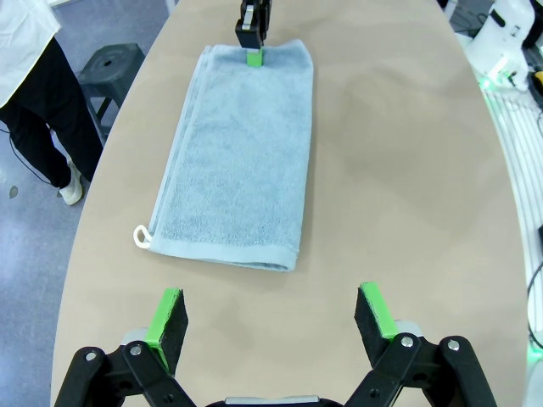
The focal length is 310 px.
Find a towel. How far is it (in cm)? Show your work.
Location: (242, 162)
Endpoints: (174, 139), (309, 159)
Size in pixels = √((309 - 174)² + (159 - 139)²) = 136 px
Physical size ≈ 17.7 cm
Depth = focal length · physical size / size in pixels = 310 · 17.7 / 136 = 40.3 cm
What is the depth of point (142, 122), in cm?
40.1
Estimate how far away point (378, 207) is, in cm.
34.8
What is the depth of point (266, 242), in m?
0.331
